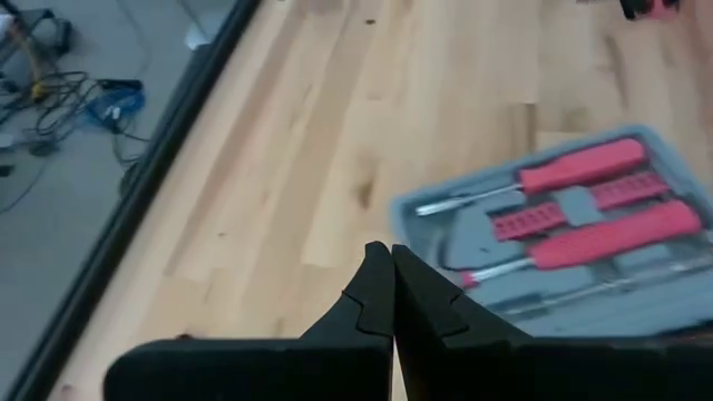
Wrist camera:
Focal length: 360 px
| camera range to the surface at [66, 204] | 61.7 inches. |
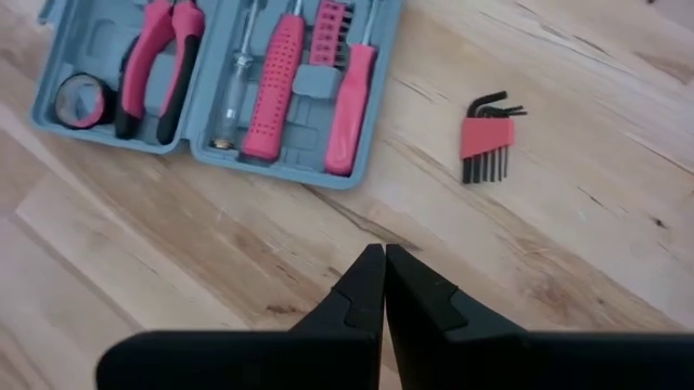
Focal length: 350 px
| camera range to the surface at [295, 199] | 9.9 inches. |
